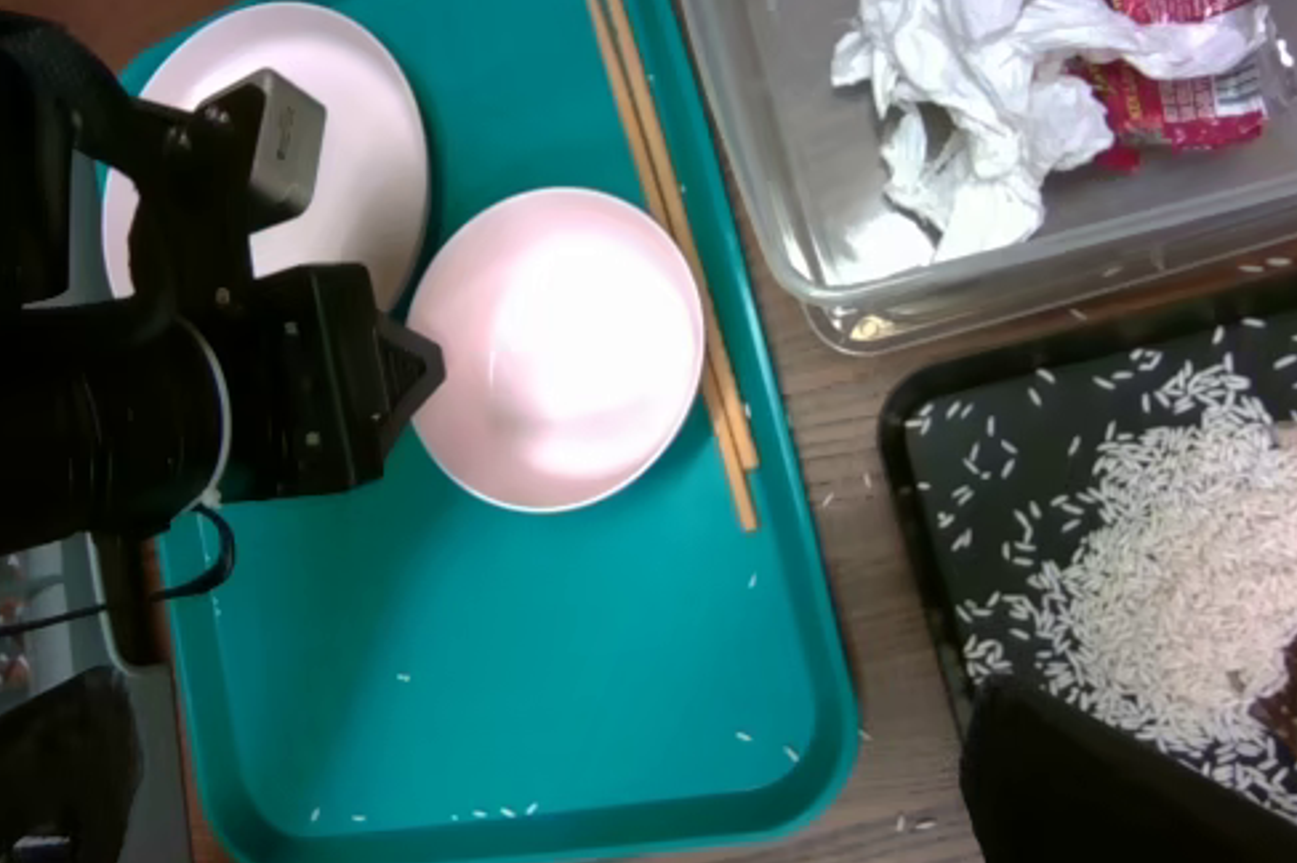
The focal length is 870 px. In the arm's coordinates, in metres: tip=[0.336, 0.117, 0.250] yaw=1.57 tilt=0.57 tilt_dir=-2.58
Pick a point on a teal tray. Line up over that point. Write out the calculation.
Teal tray: pixel (603, 635)
Where the gripper would land: (764, 521)
Error right in the image ≈ -0.065 m
Error up in the image ≈ -0.049 m
Image right, in the arm's axes = (cos(yaw), sin(yaw)) = (cos(1.57), sin(1.57)) = (0.001, 1.000)
Image up, in the arm's axes = (-sin(yaw), cos(yaw)) = (-1.000, 0.001)
Move = error right × image right + error up × image up = -0.065 × (0.001, 1.000) + (-0.049) × (-1.000, 0.001) = (0.049, -0.065) m
New position = tip + move = (0.336, 0.117) + (0.049, -0.065) = (0.385, 0.052) m
Distance to move = √(0.049² + (-0.065)²) = 0.081 m
Lined up before the move (within 0.02 m)? 0.081 ≥ 0.02, so no
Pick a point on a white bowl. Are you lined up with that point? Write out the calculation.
White bowl: pixel (557, 307)
Where the gripper would land: (764, 521)
Error right in the image ≈ -0.083 m
Error up in the image ≈ 0.087 m
Image right, in the arm's axes = (cos(yaw), sin(yaw)) = (cos(1.57), sin(1.57)) = (0.001, 1.000)
Image up, in the arm's axes = (-sin(yaw), cos(yaw)) = (-1.000, 0.001)
Move = error right × image right + error up × image up = -0.083 × (0.001, 1.000) + 0.087 × (-1.000, 0.001) = (-0.087, -0.083) m
New position = tip + move = (0.336, 0.117) + (-0.087, -0.083) = (0.249, 0.034) m
Distance to move = √((-0.087)² + (-0.083)²) = 0.120 m
Lined up (within 0.02 m)? 0.120 ≥ 0.02, so no
